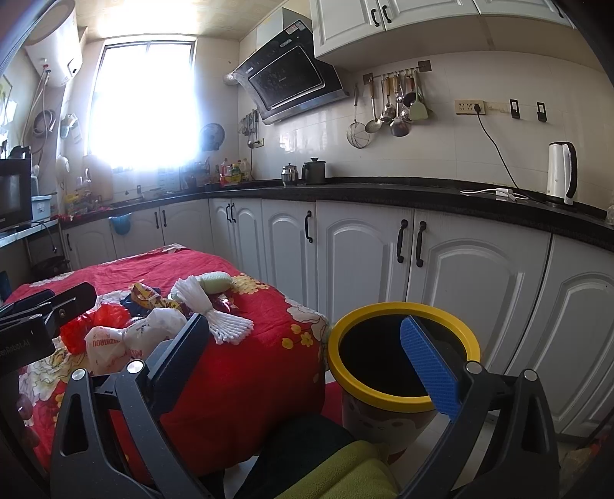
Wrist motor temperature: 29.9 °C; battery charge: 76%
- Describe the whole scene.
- A kitchen with white cabinets and a dark countertop runs along the back, with utensils hanging on the wall beneath a tilted range hood and a bright window to the left. In front, a red floral cloth covers a table holding a pile of plastic bags and wrappers, and a bin with a yellow rim stands beside it. Dark gripper parts reach in from the lower edges of the photo.
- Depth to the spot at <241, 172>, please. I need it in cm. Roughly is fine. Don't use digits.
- two hundred thirteen centimetres
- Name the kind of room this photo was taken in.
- A kitchen
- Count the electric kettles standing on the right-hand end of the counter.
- One
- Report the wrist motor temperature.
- The wrist motor temperature is 29.9 °C.
